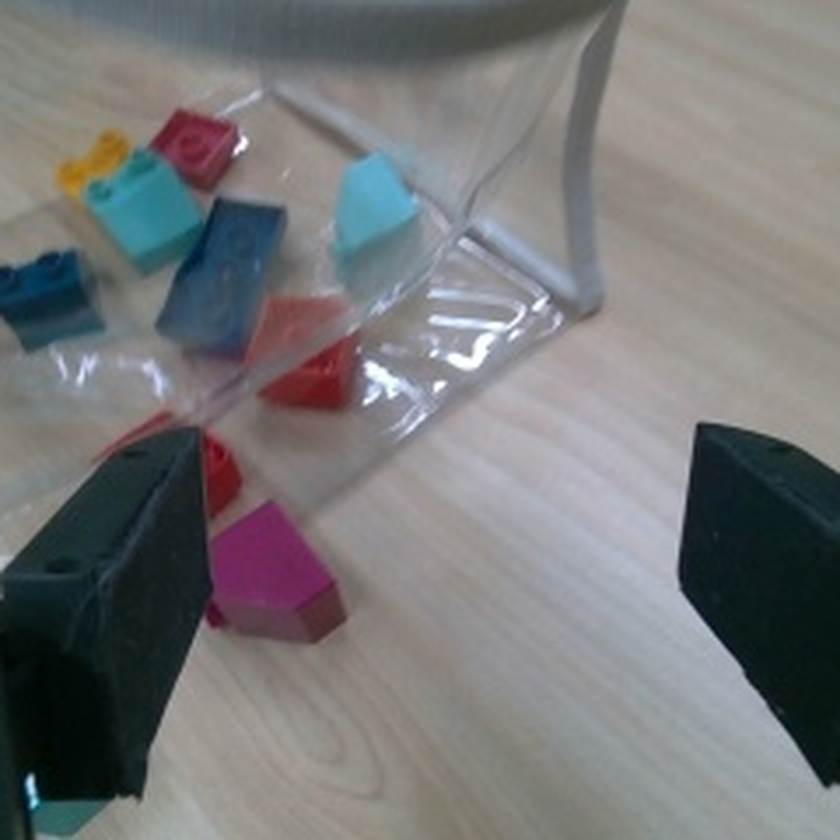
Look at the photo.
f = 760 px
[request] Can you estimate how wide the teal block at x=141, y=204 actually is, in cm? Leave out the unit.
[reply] 3.6
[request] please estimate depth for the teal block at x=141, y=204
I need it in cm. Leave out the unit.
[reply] 29.2
